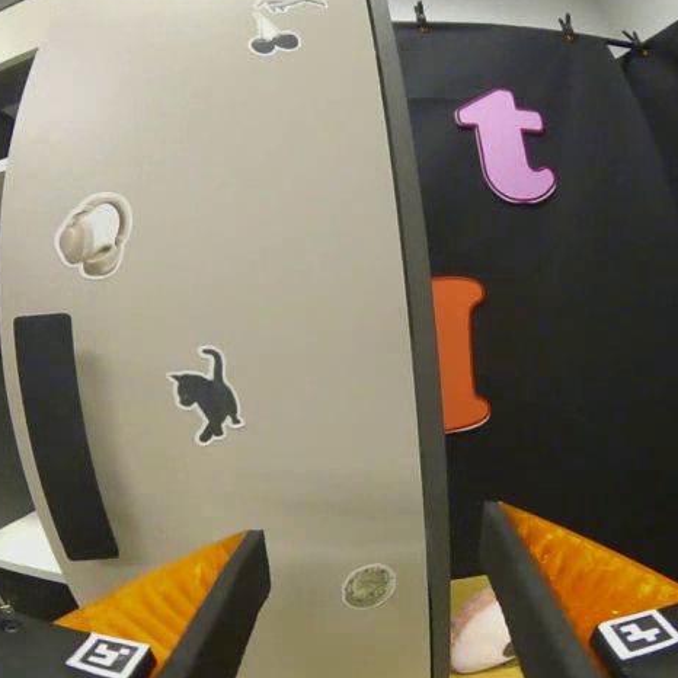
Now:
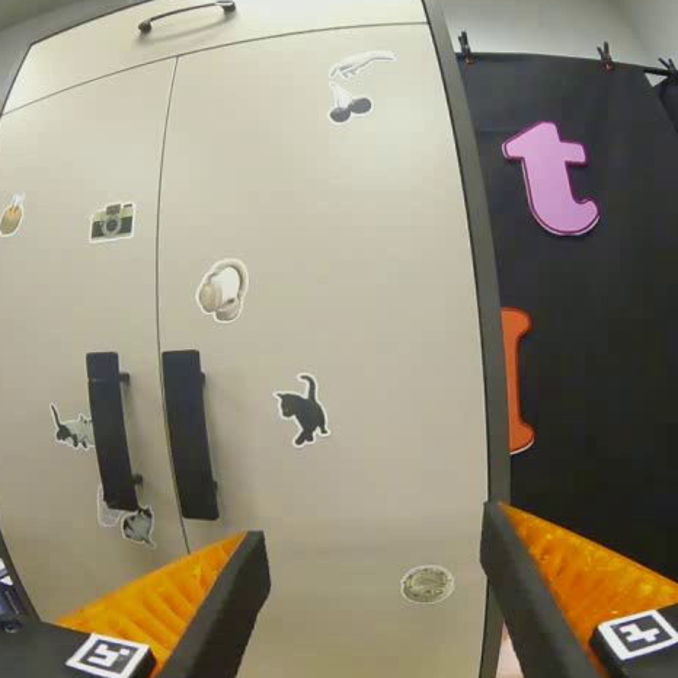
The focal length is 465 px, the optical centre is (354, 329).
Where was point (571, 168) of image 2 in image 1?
[526, 135]
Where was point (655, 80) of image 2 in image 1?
[618, 52]
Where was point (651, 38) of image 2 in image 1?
[617, 13]
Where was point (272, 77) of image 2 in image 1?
[191, 15]
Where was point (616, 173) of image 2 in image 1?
[574, 142]
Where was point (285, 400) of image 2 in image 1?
[184, 383]
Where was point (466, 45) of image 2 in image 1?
[421, 14]
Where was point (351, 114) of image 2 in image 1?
[275, 47]
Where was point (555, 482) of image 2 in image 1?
[512, 464]
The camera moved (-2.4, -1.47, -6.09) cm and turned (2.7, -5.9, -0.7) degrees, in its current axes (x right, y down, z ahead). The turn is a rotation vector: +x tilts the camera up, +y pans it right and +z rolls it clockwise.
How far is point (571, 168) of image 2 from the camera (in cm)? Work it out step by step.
Same point in image 1: (526, 135)
Lens distortion: too large to triangulate
Estimated depth ≈ 93.4 cm
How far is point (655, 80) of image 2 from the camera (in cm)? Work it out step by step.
Same point in image 1: (618, 52)
Lens distortion: too large to triangulate
Estimated depth ≈ 93.3 cm
